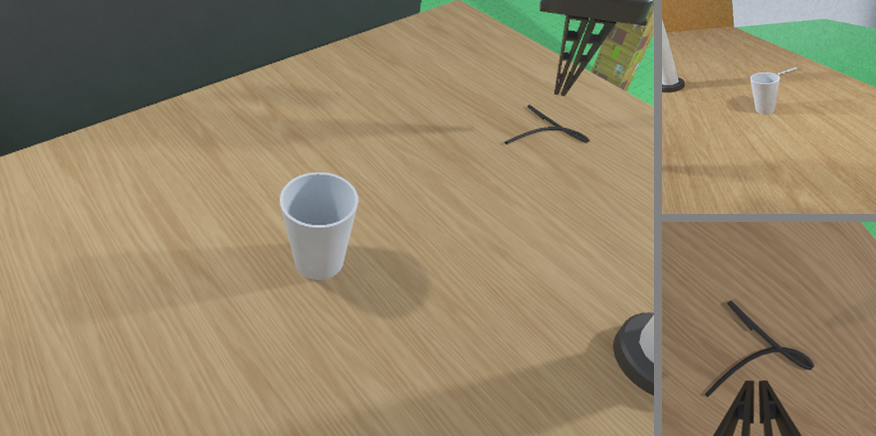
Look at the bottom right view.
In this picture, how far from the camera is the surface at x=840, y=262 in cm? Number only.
15.6
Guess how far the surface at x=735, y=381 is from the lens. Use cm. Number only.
17.3
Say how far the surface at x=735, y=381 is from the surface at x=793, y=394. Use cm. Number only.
6.6
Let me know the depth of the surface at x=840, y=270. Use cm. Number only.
15.7
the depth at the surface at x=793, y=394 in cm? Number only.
18.0
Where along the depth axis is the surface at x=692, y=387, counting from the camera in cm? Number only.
17.2
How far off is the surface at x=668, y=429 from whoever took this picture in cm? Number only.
18.3
